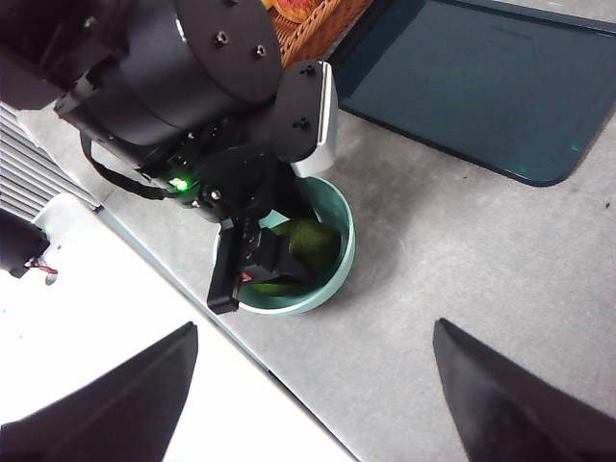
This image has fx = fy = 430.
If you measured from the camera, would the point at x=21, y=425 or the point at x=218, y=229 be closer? The point at x=21, y=425
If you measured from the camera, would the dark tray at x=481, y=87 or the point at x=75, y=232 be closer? The dark tray at x=481, y=87
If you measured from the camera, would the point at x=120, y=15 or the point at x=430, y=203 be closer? The point at x=120, y=15
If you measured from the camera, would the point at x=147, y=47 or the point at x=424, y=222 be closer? The point at x=147, y=47
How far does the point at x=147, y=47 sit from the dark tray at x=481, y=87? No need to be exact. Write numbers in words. Three hundred twelve millimetres
